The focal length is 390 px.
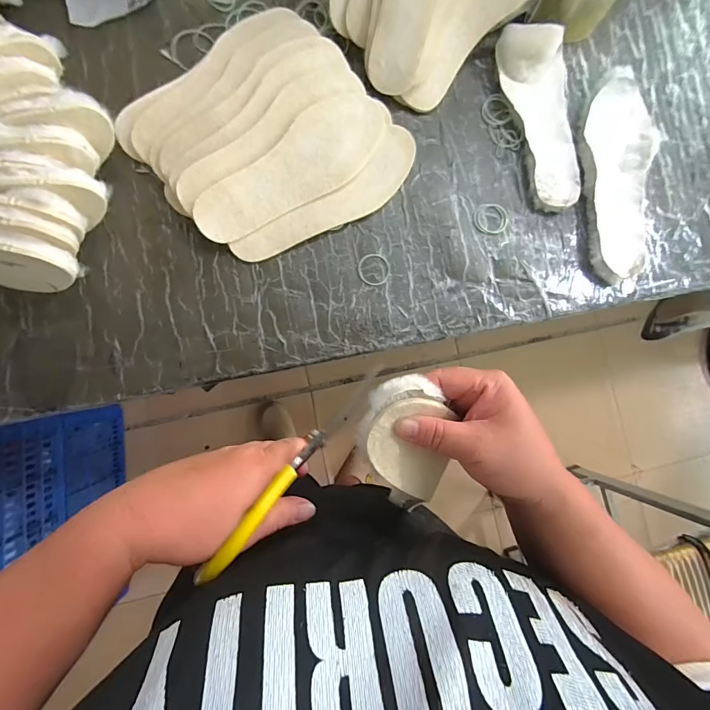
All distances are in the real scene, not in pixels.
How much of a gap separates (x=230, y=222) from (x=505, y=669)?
487mm

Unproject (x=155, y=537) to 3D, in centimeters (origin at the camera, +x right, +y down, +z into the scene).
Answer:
(-11.4, 10.4, 22.4)

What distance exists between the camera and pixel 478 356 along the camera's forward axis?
1.300m

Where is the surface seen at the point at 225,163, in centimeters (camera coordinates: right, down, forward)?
(-15.7, -23.2, 47.8)

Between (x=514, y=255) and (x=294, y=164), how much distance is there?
0.311 m

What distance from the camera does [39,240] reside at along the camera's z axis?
0.399 m

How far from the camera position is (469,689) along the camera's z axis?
0.588 ft

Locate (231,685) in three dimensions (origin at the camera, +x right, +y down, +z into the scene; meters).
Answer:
(-0.056, 0.149, 0.178)

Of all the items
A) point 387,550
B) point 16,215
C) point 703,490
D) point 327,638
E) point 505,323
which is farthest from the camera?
point 703,490

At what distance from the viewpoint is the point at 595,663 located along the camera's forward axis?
0.208 m

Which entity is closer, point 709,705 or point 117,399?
point 709,705

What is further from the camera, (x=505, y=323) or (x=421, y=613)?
(x=505, y=323)

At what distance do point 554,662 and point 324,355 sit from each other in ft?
1.201

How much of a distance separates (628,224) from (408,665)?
0.586 meters

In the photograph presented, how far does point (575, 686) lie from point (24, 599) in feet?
0.938

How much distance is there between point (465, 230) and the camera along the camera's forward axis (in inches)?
20.86

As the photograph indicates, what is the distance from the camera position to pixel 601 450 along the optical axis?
4.446 feet

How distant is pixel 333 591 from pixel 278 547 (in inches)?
2.16

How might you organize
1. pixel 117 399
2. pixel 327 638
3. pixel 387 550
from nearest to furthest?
pixel 327 638 → pixel 387 550 → pixel 117 399

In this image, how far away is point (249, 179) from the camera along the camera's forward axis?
0.482 meters

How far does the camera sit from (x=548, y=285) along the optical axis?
52.9cm

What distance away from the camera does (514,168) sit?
54.1cm

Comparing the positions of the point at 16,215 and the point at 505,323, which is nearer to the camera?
the point at 16,215
